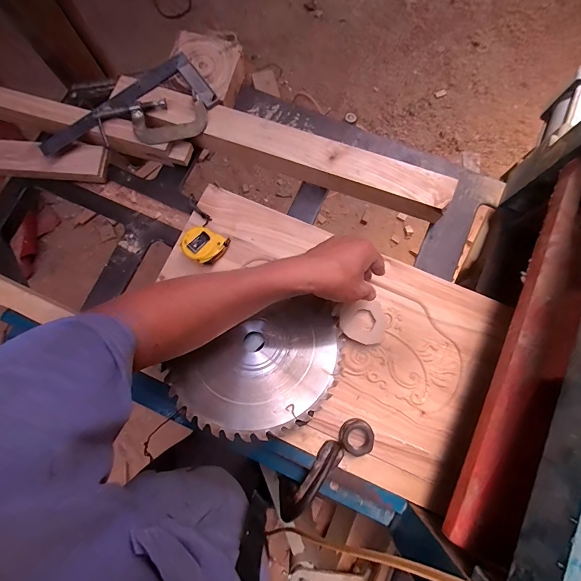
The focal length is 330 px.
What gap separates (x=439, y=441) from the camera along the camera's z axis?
47.0 centimetres

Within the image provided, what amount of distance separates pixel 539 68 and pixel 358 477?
207.8 cm

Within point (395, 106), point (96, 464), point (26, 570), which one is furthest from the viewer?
point (395, 106)

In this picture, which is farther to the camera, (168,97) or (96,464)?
(168,97)

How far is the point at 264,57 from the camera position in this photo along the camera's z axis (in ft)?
5.77

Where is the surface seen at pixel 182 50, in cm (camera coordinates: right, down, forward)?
(-19.8, -44.1, 61.1)

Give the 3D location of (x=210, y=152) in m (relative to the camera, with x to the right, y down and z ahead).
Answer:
(-0.383, -0.663, 1.600)

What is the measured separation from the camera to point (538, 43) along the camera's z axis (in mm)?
1629

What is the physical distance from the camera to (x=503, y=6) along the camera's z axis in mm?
1712

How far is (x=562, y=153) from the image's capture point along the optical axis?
457mm

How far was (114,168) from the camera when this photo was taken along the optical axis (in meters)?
0.64

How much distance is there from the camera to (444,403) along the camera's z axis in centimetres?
48.5

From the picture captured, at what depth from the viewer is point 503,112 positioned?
1.59 metres

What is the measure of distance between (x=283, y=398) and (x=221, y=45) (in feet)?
2.08

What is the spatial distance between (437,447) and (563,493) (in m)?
0.23

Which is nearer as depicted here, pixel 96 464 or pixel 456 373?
pixel 96 464

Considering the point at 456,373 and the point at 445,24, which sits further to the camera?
the point at 445,24

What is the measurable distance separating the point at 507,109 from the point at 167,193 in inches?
68.36

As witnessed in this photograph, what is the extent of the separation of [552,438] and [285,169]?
4.813 feet

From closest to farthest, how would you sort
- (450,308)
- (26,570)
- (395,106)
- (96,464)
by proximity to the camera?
(26,570) → (96,464) → (450,308) → (395,106)

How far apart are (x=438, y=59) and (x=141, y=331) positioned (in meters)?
1.99

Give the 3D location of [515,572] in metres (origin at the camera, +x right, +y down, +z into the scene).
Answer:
(0.172, 0.216, 0.255)

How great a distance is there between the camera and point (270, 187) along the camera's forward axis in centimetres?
155.9
